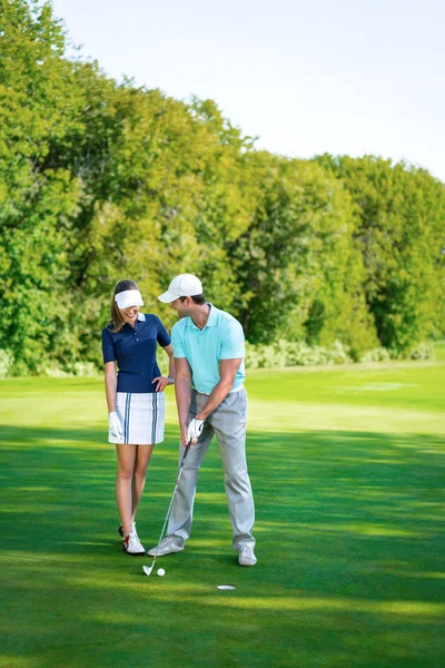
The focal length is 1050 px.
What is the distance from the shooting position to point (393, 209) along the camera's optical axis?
175 ft

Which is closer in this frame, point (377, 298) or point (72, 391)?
point (72, 391)

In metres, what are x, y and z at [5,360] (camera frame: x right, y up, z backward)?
(-6.55, -0.79, -31.72)

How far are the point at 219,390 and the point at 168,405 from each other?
14.6 metres

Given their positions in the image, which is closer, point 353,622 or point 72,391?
point 353,622

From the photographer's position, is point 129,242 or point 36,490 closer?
point 36,490

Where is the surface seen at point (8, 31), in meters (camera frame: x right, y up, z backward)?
(-6.20, 8.74, -30.48)

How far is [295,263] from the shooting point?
4366 cm

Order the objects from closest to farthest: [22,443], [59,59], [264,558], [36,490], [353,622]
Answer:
[353,622], [264,558], [36,490], [22,443], [59,59]

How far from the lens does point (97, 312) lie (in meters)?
34.1

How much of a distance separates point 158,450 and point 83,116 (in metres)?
21.9

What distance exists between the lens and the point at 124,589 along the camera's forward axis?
662 centimetres

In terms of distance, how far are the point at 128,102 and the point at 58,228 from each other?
4675 millimetres

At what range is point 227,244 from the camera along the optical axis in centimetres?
4284

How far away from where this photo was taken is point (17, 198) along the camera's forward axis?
30.9m

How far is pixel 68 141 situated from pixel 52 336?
6288mm

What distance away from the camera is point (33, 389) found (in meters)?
26.8

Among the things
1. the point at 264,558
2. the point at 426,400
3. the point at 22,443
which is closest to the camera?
the point at 264,558

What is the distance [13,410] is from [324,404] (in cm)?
713

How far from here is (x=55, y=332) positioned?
33406mm

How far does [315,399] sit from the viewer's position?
2530 centimetres

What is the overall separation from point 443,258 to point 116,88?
26627 millimetres

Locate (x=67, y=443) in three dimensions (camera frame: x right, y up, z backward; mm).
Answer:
(-2164, -1528, -14688)
